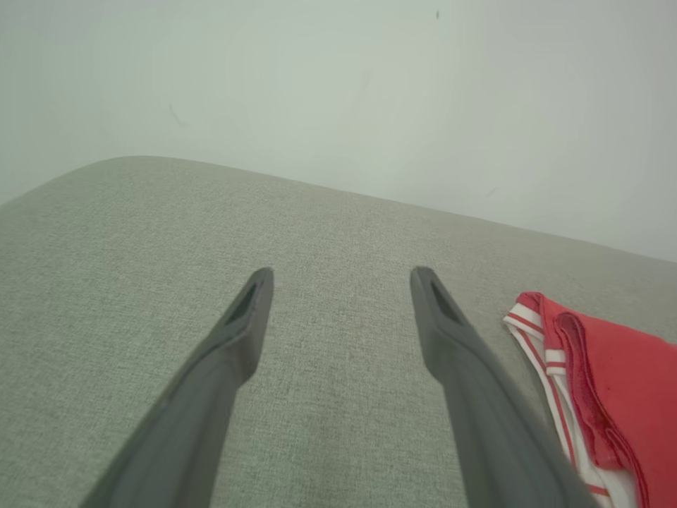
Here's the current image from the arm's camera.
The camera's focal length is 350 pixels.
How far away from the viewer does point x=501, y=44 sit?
51.1 cm.
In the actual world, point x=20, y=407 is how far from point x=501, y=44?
66.4 cm.
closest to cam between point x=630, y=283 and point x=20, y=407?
Point x=20, y=407.
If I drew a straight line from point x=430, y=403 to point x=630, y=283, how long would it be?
33.2 cm.
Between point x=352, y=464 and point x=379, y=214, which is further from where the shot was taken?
Point x=379, y=214.
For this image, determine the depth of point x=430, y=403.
19.8 cm.
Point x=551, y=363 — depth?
21.8 cm.
